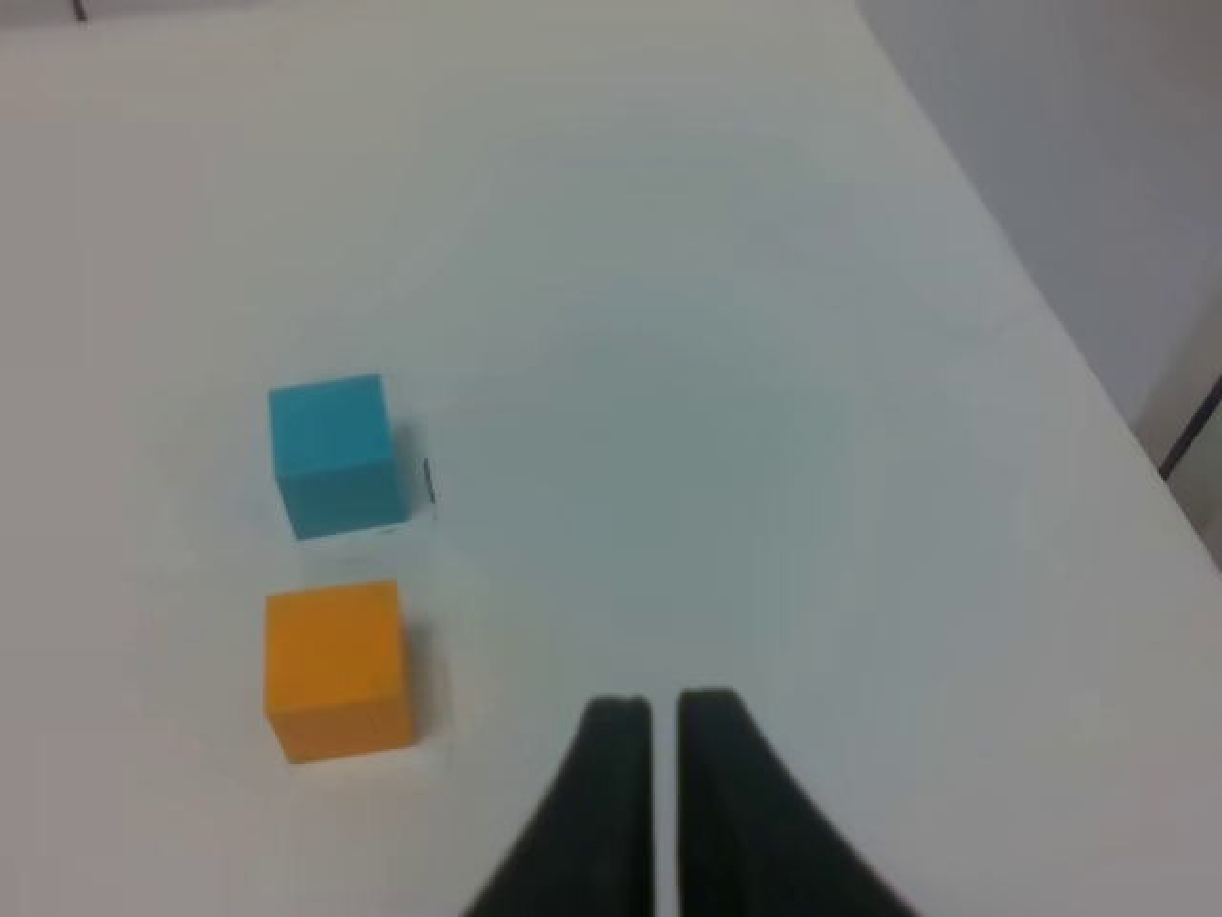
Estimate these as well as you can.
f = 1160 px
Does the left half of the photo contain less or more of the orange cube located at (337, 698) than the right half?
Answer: more
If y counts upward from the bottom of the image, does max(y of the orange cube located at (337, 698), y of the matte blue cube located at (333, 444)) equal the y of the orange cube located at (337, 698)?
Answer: no
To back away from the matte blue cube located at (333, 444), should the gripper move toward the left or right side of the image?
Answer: right
